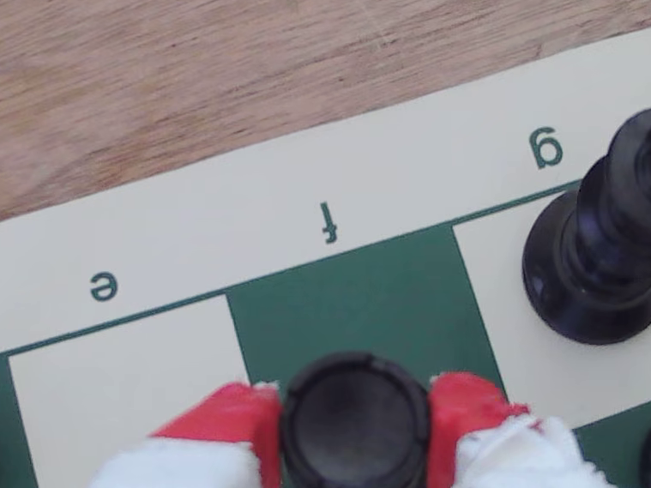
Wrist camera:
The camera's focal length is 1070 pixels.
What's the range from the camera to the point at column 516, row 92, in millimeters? 173 mm.
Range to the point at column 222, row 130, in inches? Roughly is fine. 7 in.
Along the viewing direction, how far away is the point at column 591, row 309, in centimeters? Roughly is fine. 15 cm.
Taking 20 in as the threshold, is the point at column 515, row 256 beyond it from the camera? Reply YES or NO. NO.
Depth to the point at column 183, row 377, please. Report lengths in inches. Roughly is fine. 6 in.
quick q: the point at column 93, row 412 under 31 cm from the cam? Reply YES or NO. YES.
